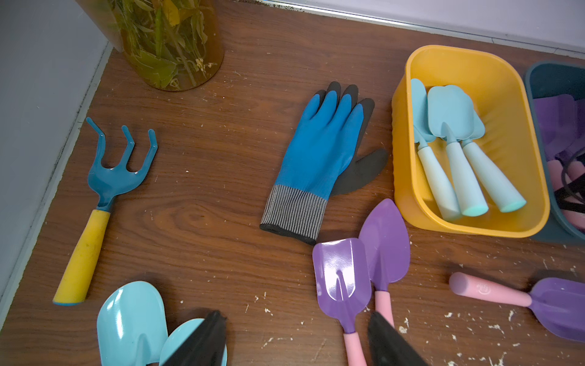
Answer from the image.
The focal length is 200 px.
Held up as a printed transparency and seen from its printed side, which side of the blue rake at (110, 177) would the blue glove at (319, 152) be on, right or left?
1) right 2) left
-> 1
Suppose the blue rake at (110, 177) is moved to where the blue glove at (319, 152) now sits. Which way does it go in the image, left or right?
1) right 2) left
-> 1
